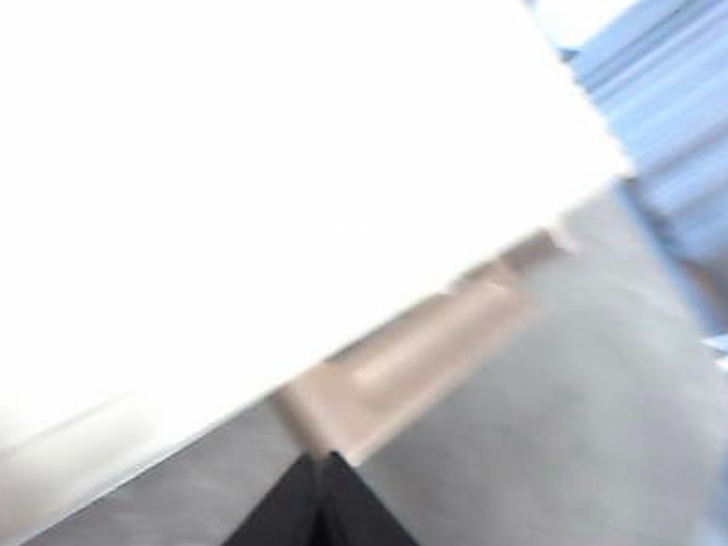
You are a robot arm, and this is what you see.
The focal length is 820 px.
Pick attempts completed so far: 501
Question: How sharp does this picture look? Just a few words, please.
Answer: Blurry, with motion blur

Question: What is the depth value of point (559,410), in centimeters? Number only.
Answer: 67.9

Question: Which one is more distant from the lens: the spot at (408,366) or point (579,319)?
Answer: point (579,319)

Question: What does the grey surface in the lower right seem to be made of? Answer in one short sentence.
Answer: It looks like a hard material such as concrete, though the blur makes it hard to be sure.

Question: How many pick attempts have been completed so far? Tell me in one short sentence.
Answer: So far, 501 pick attempts have been completed.

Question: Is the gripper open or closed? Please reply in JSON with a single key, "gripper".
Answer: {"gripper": "closed"}

